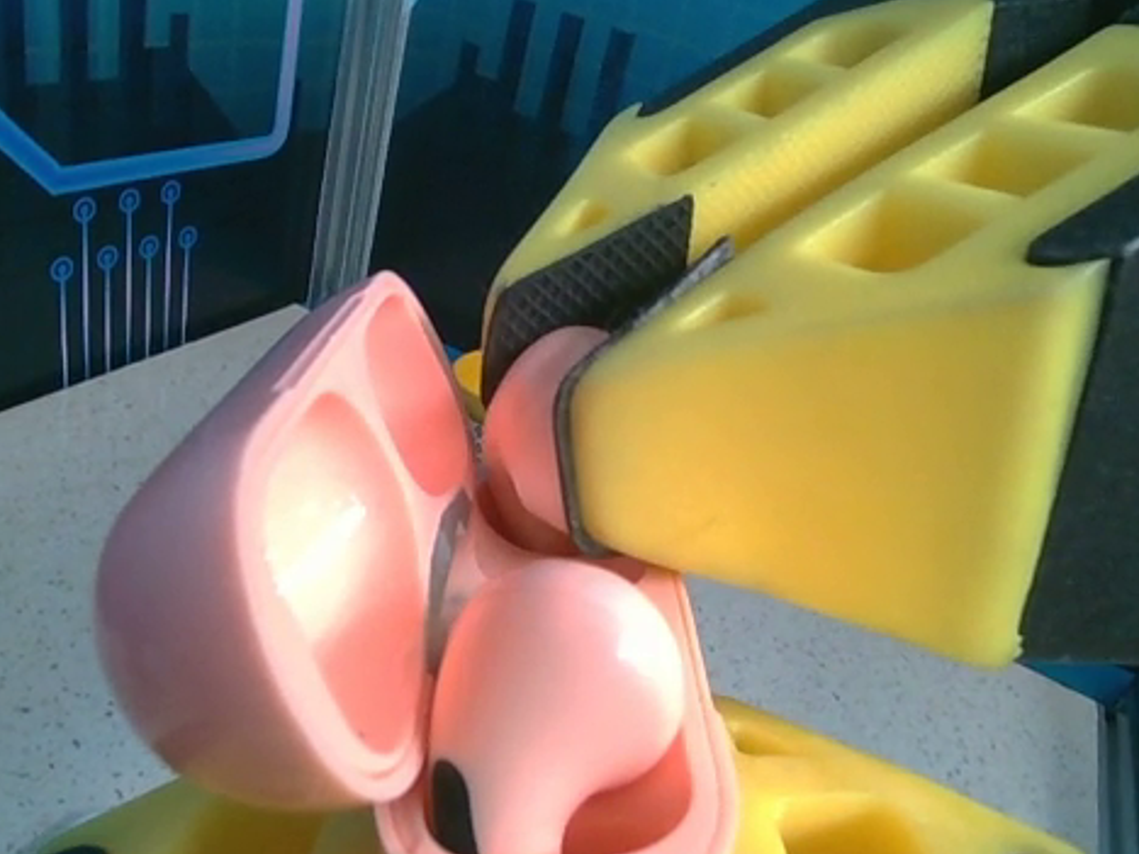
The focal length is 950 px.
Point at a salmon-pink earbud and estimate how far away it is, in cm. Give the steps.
Pixel: (558, 697)
Endpoints: (431, 712), (682, 712)
Span in pixels = 682 - 431 = 251 px
Real span ≈ 1.4 cm
Depth = focal length · real span / span in pixels = 950 · 1.4 / 251 = 5.3 cm
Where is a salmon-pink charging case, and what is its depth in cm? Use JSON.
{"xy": [261, 587], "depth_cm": 4.3}
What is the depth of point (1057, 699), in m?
0.622
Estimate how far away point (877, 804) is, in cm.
6.6
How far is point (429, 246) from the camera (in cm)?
85.3
